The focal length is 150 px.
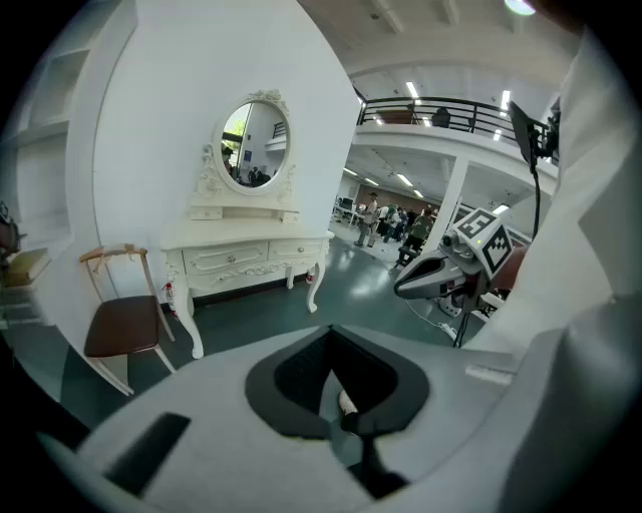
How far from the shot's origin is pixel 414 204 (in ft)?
18.229

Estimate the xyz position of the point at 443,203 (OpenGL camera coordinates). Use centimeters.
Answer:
(216.0, 93.1, -223.3)

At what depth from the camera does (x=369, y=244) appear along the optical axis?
5.340 meters

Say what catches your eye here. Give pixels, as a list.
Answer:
- mirror [255, 144]

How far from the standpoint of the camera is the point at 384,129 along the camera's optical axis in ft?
8.953

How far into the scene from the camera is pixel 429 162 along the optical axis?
306.1cm

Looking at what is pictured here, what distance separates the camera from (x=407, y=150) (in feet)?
9.278

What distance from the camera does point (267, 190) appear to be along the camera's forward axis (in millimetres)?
1002

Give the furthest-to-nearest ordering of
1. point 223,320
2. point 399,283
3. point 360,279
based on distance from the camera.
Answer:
1. point 360,279
2. point 223,320
3. point 399,283

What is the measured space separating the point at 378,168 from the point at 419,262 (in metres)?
5.655

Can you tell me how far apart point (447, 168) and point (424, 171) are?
3.321 feet

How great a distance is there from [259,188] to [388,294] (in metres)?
2.071

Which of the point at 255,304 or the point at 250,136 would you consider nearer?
the point at 250,136

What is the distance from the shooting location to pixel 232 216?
34.25 inches

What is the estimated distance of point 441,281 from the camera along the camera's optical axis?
188 millimetres

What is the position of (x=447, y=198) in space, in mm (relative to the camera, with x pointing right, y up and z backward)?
(2207, 1010, -2162)

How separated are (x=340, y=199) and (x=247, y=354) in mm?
5926

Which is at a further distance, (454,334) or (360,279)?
(360,279)
